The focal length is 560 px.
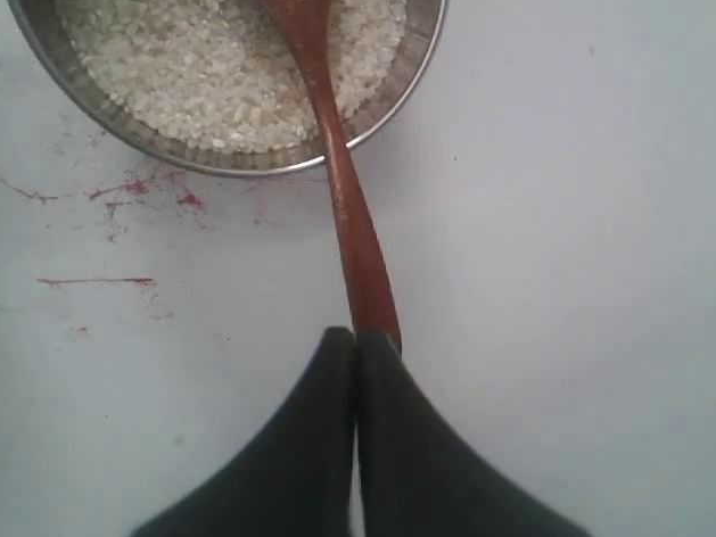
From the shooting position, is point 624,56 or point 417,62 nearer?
point 417,62

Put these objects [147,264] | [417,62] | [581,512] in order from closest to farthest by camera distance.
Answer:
1. [417,62]
2. [147,264]
3. [581,512]

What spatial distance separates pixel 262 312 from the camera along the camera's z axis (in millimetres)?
266

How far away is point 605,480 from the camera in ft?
1.118

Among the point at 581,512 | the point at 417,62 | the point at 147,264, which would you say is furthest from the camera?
the point at 581,512

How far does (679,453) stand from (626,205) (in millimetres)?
161

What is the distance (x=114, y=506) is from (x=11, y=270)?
0.384 feet

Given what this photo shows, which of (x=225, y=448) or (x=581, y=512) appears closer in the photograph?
(x=225, y=448)

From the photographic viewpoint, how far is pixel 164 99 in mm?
188

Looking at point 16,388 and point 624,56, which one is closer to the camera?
point 16,388

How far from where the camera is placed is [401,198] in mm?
275

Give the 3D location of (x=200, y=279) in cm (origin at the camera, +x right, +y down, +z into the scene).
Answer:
(-7.1, 0.5, 25.6)

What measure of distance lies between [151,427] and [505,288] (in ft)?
0.616

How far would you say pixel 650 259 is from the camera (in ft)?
1.058

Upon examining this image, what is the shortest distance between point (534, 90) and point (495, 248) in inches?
3.26

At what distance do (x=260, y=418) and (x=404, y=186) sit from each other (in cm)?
13.3

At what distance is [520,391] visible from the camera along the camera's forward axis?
31.4cm

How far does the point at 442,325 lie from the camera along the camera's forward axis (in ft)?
0.962

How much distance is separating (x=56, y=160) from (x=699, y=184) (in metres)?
0.331

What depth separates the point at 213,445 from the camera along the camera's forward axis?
272mm

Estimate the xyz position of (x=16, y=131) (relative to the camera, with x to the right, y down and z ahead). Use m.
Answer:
(-0.136, -0.055, 0.224)

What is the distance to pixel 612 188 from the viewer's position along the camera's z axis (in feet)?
1.008

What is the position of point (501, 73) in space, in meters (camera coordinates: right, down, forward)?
(0.071, -0.097, 0.277)
